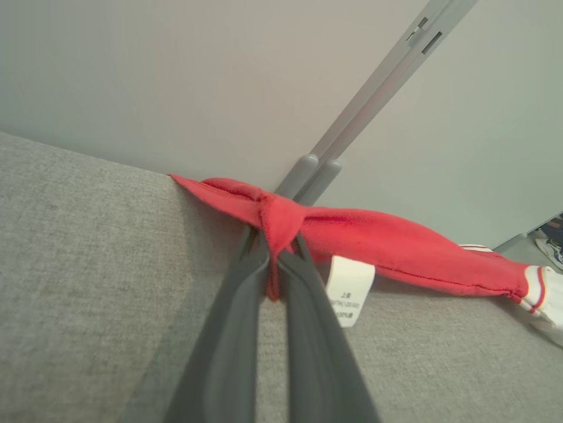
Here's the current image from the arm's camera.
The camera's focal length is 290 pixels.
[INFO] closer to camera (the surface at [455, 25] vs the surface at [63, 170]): the surface at [63, 170]
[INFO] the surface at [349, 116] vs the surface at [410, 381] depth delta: 363 mm
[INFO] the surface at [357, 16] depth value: 366 mm
